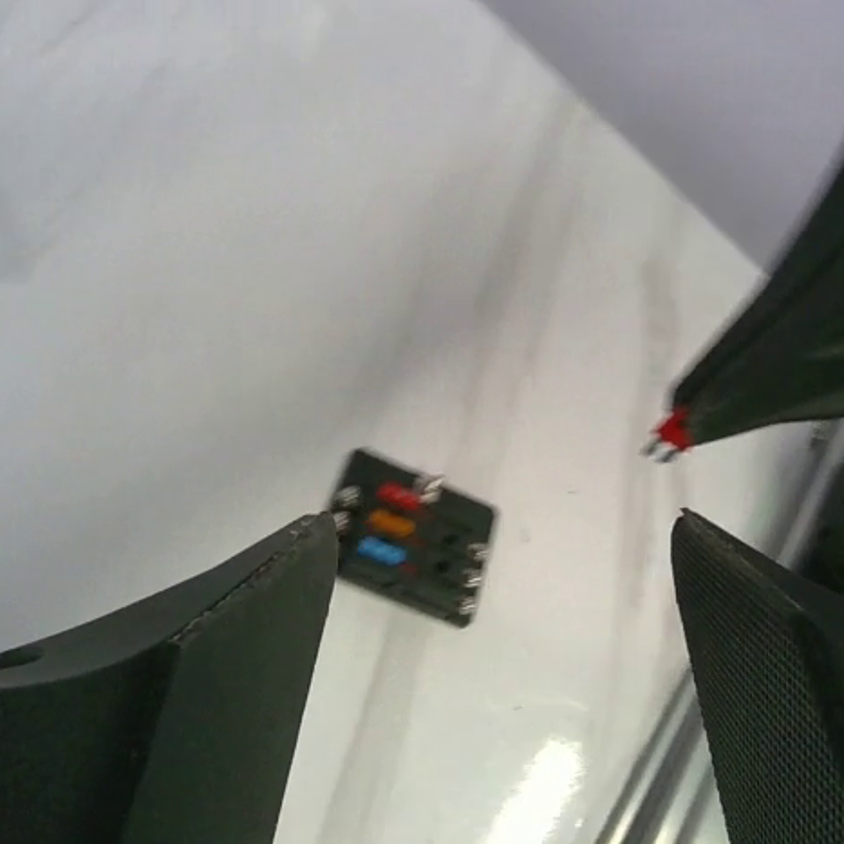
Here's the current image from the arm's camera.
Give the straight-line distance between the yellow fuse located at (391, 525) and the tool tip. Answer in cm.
19.1 cm.
